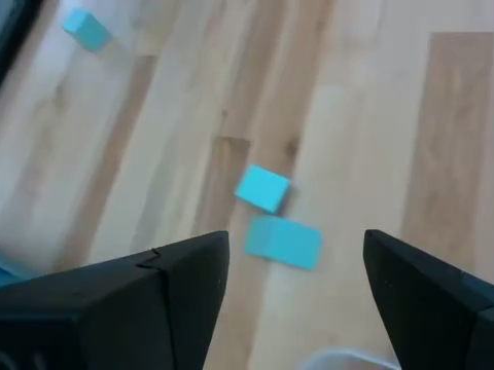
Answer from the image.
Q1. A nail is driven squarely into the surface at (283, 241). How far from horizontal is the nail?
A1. 81 degrees.

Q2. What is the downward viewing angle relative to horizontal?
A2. 64 degrees.

